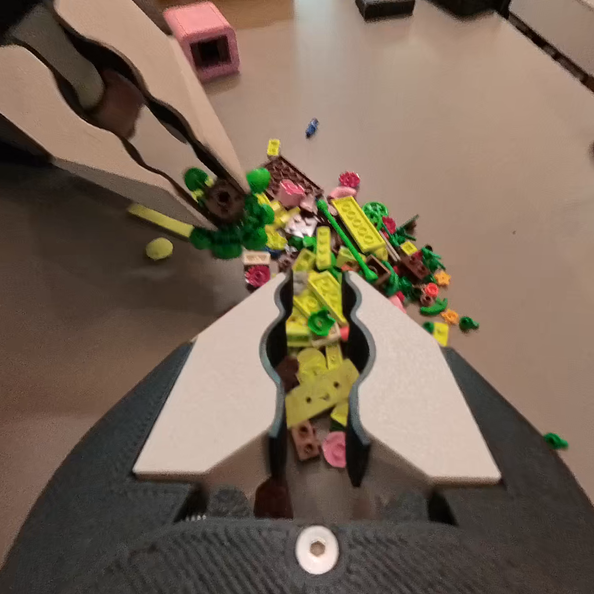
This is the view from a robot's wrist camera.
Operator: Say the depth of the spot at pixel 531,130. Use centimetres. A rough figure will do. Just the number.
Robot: 28
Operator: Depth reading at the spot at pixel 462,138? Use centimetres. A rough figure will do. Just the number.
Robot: 28
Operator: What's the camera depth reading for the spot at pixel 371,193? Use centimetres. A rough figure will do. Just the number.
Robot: 25
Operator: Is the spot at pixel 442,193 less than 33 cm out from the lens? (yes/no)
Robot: Yes
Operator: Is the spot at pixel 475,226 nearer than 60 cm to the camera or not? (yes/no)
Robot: Yes
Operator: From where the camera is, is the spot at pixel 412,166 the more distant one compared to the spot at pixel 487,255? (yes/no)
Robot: Yes
